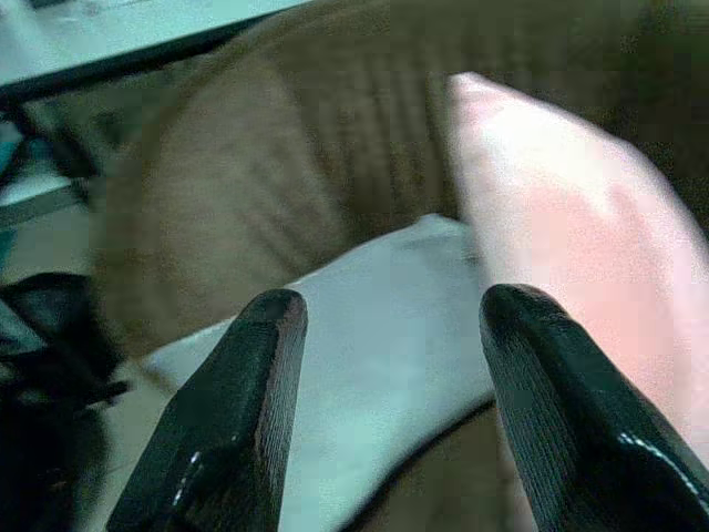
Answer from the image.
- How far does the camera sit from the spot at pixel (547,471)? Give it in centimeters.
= 6.9
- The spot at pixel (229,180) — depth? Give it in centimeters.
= 55.0
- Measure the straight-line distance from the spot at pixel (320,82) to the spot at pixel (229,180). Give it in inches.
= 6.8
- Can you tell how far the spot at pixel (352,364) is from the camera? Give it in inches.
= 16.1
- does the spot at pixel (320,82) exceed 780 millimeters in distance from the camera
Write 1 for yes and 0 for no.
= 0
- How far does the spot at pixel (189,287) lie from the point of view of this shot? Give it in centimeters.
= 50.8
